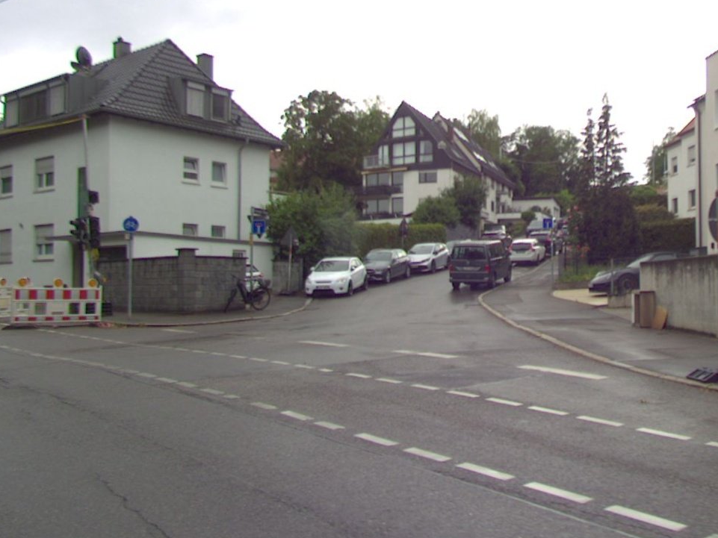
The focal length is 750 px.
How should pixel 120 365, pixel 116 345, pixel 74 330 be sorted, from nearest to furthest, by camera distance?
pixel 120 365 → pixel 116 345 → pixel 74 330

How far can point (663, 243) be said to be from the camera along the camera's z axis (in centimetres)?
3535

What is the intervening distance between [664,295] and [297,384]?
9.37 m

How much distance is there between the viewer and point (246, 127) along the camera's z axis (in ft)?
122

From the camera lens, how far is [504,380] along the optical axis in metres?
9.33

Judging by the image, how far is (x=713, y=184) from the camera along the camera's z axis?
29529mm

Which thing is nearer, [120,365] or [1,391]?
[1,391]

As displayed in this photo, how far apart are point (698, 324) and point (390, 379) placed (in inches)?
289

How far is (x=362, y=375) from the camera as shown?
10.4 metres

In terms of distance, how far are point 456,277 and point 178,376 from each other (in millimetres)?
21572

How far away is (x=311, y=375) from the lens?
1067 cm

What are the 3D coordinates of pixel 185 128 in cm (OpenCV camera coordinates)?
(-730, -593, 3392)

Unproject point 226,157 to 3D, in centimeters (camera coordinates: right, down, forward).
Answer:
(-593, -504, 3600)

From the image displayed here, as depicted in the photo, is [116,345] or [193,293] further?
[193,293]

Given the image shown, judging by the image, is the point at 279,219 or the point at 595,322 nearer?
the point at 595,322

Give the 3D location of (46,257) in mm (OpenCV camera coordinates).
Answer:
(-13434, -536, 35521)

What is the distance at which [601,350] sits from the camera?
1208 centimetres

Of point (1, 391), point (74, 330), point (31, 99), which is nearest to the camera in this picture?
point (1, 391)

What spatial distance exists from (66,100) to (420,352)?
88.6ft

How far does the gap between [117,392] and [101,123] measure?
24861mm

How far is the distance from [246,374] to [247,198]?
1028 inches

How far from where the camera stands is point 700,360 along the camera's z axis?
1008 cm

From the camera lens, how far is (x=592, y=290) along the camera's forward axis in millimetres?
24175
